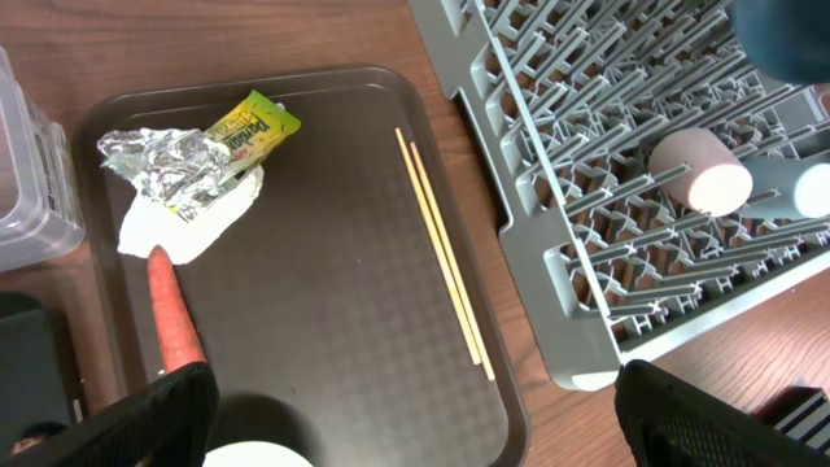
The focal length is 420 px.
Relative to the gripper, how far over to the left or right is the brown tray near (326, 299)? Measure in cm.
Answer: Left: 8.0 centimeters.
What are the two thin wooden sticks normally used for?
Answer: Picking up food
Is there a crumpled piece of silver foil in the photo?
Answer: Yes, there is.
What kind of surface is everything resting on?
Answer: Everything is resting on a brown surface with a wood grain.
